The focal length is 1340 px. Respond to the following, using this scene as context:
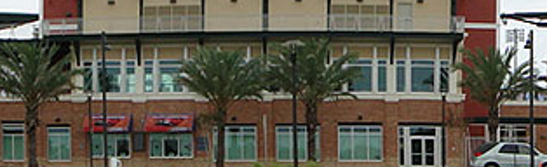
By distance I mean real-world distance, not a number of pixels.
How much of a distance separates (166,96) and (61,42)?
7092mm

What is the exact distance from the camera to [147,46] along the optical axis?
77.5m

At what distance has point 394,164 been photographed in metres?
74.6

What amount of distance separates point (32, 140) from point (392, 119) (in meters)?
19.9

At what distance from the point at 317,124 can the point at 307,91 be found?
5.20 m

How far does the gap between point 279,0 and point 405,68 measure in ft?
27.0

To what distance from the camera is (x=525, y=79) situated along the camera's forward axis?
70.9 meters

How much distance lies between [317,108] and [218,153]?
7316 millimetres

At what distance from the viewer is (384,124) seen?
7525 cm

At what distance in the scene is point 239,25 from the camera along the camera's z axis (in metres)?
76.6

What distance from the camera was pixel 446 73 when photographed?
3020 inches

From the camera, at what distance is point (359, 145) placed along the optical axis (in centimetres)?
7539

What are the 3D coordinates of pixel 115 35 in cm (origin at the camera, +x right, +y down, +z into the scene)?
(-899, -273, 7654)

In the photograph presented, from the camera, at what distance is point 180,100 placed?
250ft

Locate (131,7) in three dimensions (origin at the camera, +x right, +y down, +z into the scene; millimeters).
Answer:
(-8292, -4427, 78403)

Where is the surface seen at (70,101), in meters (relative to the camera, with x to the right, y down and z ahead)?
(-11.68, 1.05, 77.31)

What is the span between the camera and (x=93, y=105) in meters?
77.3

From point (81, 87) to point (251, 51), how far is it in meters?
10.3
